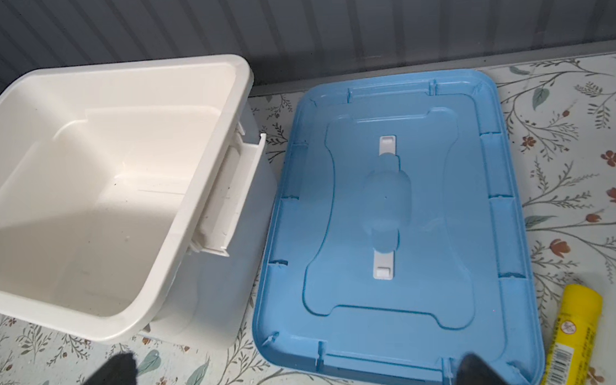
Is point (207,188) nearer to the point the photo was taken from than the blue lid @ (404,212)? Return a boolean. True
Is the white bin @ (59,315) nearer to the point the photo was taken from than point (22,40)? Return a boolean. True
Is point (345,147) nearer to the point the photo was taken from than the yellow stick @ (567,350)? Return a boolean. False
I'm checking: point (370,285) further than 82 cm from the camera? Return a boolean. False
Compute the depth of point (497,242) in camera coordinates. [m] It's 0.354 m away.
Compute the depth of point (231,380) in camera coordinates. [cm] Maybe 36.2 cm.
